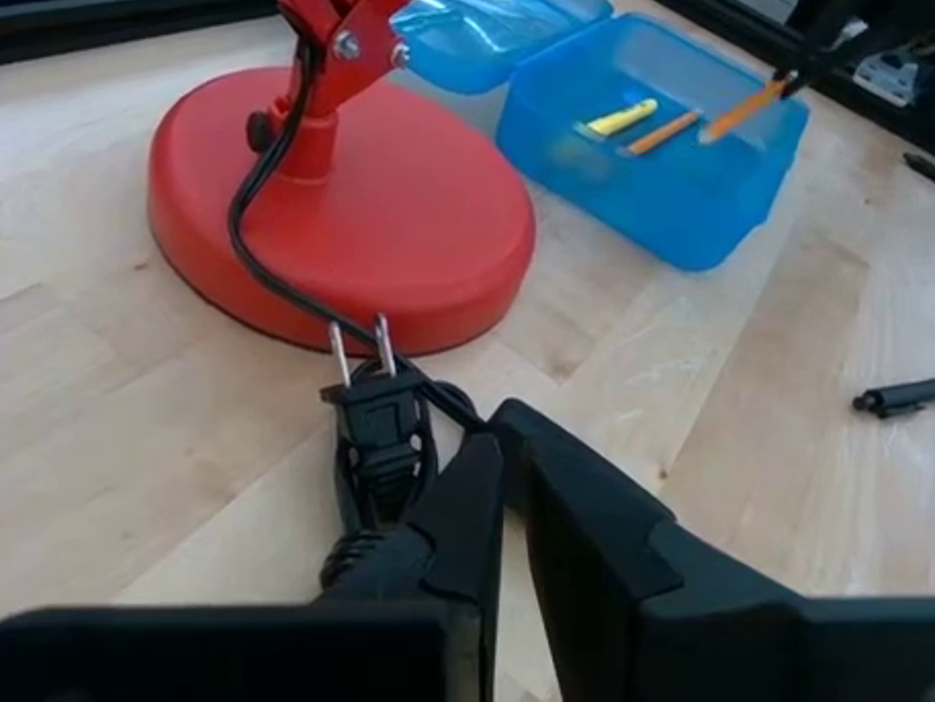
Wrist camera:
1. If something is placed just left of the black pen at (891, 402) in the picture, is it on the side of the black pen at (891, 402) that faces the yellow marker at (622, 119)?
yes
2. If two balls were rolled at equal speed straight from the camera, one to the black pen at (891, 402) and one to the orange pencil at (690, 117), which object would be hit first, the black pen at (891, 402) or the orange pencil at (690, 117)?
the black pen
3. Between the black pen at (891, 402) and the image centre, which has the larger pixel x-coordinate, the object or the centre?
the object
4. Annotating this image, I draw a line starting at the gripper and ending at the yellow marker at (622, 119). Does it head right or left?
right
